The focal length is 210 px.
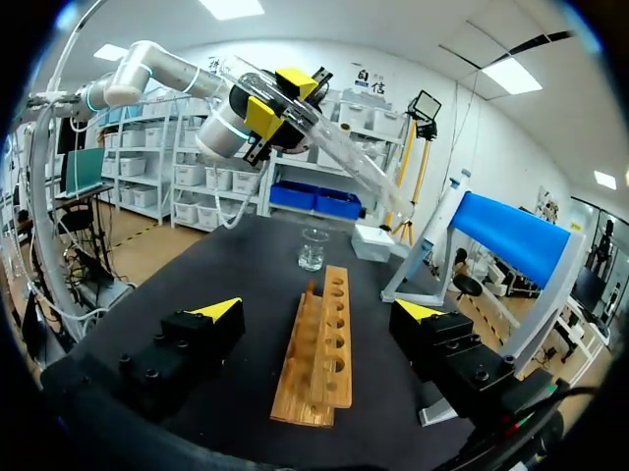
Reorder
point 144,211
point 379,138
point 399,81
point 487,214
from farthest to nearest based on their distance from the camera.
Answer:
point 144,211, point 399,81, point 379,138, point 487,214

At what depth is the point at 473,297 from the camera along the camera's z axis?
1.891m

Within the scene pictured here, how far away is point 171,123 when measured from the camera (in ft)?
6.357

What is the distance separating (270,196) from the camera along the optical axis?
1.883m

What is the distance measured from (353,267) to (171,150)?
2.686m

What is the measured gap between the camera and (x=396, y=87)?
193.7cm

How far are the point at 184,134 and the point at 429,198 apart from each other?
10.257ft

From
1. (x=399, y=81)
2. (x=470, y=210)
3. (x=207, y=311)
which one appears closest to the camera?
(x=207, y=311)

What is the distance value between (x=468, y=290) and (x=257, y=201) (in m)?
2.089

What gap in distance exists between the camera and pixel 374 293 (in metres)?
0.435

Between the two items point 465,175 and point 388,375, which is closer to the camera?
point 388,375

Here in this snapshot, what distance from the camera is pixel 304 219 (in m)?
2.254

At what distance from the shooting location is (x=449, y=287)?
197.1 cm

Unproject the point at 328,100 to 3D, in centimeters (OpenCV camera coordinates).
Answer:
(9.5, -121.3, 167.6)

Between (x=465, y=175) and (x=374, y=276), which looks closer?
(x=465, y=175)

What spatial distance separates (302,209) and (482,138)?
2.658 metres

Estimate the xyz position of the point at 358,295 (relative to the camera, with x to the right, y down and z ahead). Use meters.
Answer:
(0.084, 0.141, 0.422)

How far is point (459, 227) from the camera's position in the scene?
0.282m

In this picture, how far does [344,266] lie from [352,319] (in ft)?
0.656

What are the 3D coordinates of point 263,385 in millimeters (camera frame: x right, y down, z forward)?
(-67, 190, 194)

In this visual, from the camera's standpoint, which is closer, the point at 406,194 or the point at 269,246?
the point at 269,246

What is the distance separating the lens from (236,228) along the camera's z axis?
0.631 m

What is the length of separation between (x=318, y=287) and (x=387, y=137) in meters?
1.691
